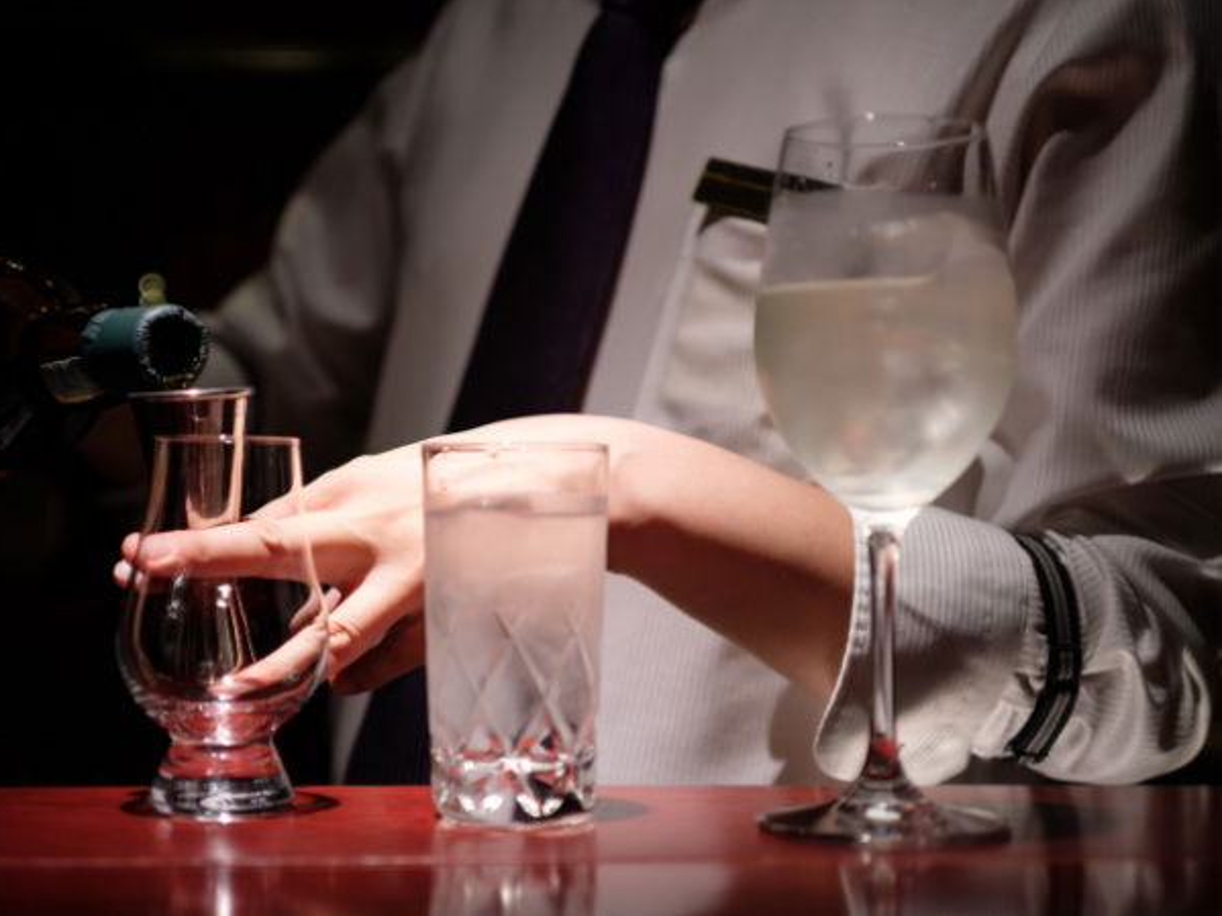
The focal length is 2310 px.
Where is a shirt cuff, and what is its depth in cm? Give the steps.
Pixel: (943, 651)
Edges: (849, 778), (998, 529)
Span in pixels = sqrt((998 - 849)^2 + (778 - 529)^2) = 290 px
Real span ≈ 10.4 cm
Depth = focal length * real span / span in pixels = 2310 * 10.4 / 290 = 82.8 cm
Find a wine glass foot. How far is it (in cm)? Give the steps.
Pixel: (886, 821)
Edges: (759, 817), (1006, 825)
Span in pixels = sqrt((1006 - 759)^2 + (825 - 817)^2) = 247 px
Real span ≈ 6.7 cm
Depth = focal length * real span / span in pixels = 2310 * 6.7 / 247 = 62.7 cm
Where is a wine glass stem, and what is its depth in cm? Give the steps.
Pixel: (882, 649)
Edges: (880, 521), (882, 782)
Span in pixels = sqrt((882 - 880)^2 + (782 - 521)^2) = 261 px
Real span ≈ 7.2 cm
Depth = focal length * real span / span in pixels = 2310 * 7.2 / 261 = 63.7 cm
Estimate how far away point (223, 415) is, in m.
0.679
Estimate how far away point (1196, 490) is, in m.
0.936
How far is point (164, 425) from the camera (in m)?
0.684
